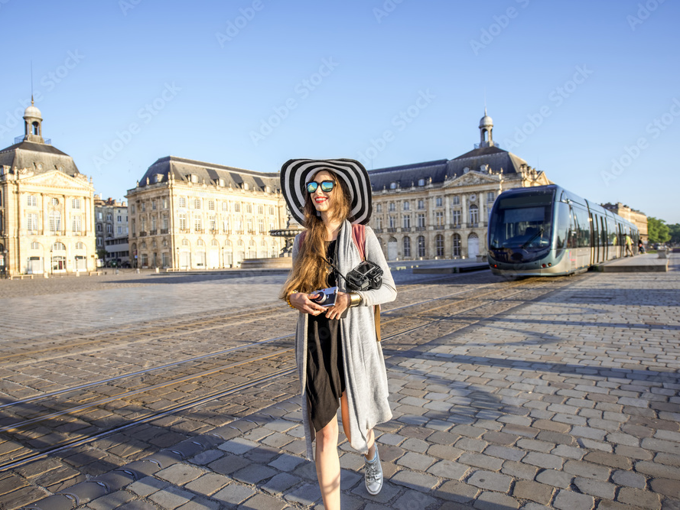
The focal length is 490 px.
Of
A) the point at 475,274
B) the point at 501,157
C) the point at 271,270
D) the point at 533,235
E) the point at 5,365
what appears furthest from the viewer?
the point at 501,157

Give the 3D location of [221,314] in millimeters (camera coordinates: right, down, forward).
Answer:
(-2676, 1347, 10958)

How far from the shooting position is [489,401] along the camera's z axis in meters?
4.20

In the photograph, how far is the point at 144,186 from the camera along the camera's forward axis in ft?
241

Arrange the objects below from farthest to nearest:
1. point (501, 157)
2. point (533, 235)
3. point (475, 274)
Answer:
point (501, 157) > point (475, 274) > point (533, 235)

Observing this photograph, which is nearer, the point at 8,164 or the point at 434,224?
the point at 8,164

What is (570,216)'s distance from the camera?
18113 millimetres

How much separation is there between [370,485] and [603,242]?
26628 mm

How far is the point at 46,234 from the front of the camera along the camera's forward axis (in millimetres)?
60885

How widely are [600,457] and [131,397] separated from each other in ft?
13.0

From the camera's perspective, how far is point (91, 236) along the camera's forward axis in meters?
65.1

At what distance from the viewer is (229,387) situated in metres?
4.89

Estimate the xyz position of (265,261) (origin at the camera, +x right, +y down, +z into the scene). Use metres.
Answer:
(-6.41, 0.53, 41.51)

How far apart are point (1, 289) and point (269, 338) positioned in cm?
2344

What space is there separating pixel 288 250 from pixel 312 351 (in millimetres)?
41640

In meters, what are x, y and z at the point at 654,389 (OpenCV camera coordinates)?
(2.82, 1.21, 4.38)

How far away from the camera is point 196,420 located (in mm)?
3954

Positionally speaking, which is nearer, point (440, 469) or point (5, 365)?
point (440, 469)

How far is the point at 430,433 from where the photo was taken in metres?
3.51

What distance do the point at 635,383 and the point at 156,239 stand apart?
242 feet

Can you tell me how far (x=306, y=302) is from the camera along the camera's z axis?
224 centimetres

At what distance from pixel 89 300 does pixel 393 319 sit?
11.2 metres

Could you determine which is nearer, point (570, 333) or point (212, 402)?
point (212, 402)
